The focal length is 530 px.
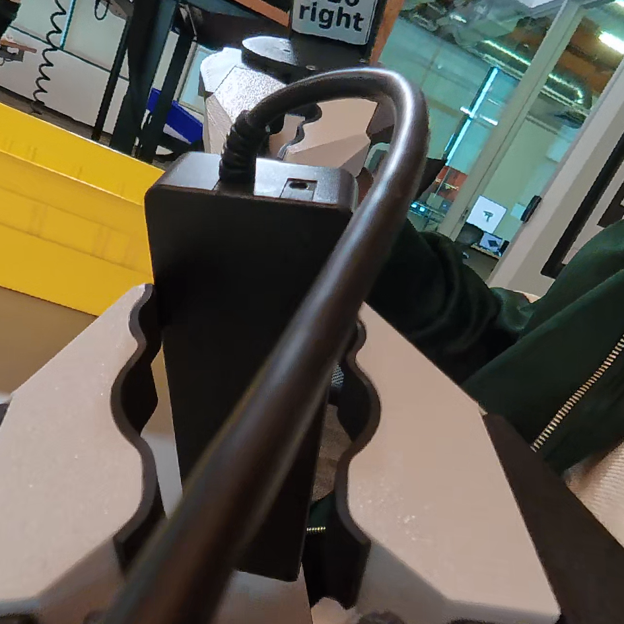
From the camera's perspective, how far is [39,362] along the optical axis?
0.321 meters

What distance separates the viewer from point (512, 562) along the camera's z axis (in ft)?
0.226

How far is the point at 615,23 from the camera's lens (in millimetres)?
3839

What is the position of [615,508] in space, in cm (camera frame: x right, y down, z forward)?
(14.4, 9.8, 27.2)

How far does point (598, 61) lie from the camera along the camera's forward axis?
165.09 inches

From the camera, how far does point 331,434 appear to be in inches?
17.23

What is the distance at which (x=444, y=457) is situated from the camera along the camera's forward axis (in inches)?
3.31

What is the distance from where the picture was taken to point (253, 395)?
56 mm

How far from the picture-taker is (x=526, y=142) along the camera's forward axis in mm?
4919

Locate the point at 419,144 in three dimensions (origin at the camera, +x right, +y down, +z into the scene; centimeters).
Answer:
(1.5, -2.4, 8.2)

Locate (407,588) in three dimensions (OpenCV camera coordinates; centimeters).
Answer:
(1.1, 3.5, 6.6)

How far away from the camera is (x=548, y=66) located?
390.4 cm
